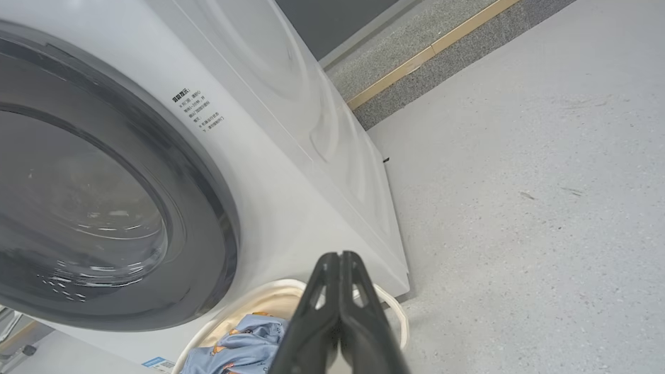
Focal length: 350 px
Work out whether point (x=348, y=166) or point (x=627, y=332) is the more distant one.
Point (x=348, y=166)
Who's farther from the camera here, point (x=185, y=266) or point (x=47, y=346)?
Point (x=47, y=346)
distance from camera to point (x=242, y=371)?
About 46.9 centimeters
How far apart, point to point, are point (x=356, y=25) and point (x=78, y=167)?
About 116.0 centimeters
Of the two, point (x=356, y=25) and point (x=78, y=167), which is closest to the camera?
Point (x=78, y=167)
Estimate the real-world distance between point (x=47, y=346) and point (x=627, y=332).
About 248.3 centimeters
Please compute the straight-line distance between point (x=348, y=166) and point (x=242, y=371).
About 39.2 centimeters
